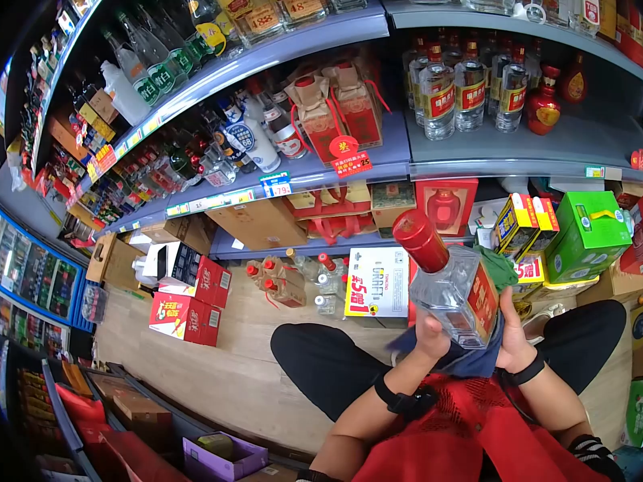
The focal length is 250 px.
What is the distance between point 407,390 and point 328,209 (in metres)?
0.606

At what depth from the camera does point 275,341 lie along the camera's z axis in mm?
591

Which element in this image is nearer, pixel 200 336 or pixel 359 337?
pixel 359 337

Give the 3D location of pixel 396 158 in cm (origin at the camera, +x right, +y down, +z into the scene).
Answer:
(17.8, -19.9, 55.4)

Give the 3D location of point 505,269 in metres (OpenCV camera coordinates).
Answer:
(0.476, 0.075, 0.514)

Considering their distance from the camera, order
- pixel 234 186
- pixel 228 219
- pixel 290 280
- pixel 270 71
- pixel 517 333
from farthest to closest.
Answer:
pixel 290 280 → pixel 228 219 → pixel 234 186 → pixel 270 71 → pixel 517 333

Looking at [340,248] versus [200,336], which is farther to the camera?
[200,336]

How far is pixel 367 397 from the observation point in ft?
1.055

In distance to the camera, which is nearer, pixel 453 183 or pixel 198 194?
pixel 453 183

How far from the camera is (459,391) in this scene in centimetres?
31.0

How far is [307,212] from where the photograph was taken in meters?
0.833

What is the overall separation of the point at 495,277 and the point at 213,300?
1146mm

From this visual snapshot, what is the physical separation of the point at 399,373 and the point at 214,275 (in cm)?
102.4

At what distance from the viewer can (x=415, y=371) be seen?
0.958 feet

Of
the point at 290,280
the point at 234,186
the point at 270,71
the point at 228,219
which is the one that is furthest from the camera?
the point at 290,280

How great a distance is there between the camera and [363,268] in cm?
70.6

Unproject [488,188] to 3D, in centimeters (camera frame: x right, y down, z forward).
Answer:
(61.2, -19.9, 75.0)

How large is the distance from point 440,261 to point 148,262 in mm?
1216

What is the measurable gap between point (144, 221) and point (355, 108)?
1019 millimetres

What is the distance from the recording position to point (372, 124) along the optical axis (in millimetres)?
517

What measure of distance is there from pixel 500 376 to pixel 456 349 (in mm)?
105

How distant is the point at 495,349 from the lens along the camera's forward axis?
0.258 m

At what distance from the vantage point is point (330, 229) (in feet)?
2.871
